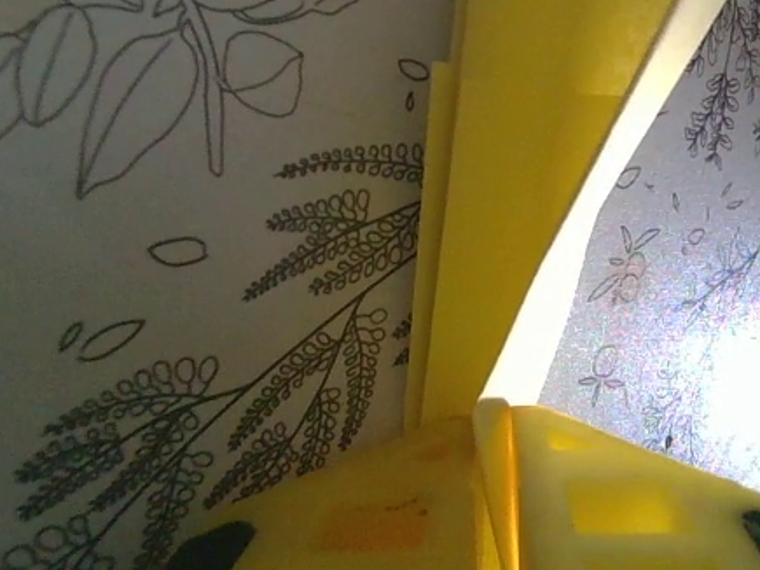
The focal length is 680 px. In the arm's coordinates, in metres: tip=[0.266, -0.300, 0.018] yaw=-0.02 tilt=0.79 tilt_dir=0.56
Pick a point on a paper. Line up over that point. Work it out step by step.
Paper: at (565, 35)
Where the gripper would land: (478, 433)
Offset right in the image: about 0.005 m
Offset up in the image: about 0.054 m
Image right, in the arm's axes = (cos(yaw), sin(yaw)) = (cos(-0.02), sin(-0.02)) = (1.000, -0.020)
Image up, in the arm's axes = (-sin(yaw), cos(yaw)) = (0.020, 1.000)
Move = offset right * image right + offset up * image up = 0.005 * (1.000, -0.020) + 0.054 * (0.020, 1.000) = (0.006, 0.054) m
New position = tip + move = (0.266, -0.300) + (0.006, 0.054) = (0.272, -0.246) m
Length of the move = sqrt(0.006^2 + 0.054^2) = 0.054 m
Lined up to begin with (within 0.02 m)? 0.054 >= 0.02, so no
